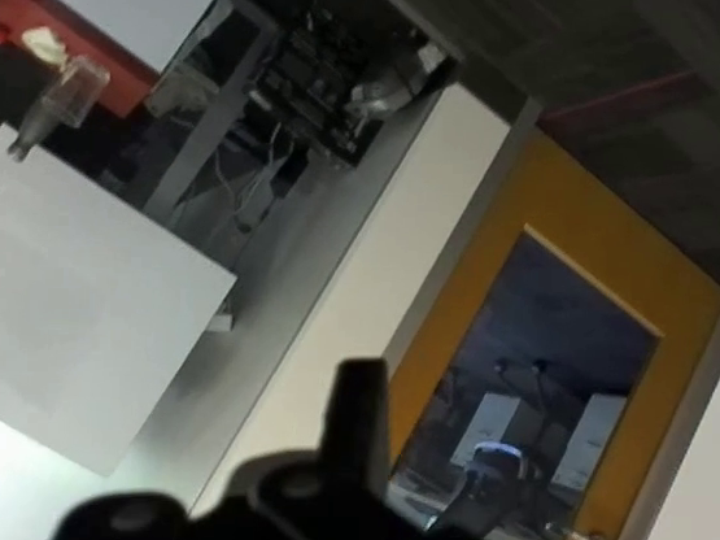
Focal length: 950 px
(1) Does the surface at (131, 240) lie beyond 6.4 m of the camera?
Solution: No.
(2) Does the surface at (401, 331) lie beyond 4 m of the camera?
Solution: No.
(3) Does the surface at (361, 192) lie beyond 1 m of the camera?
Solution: Yes.
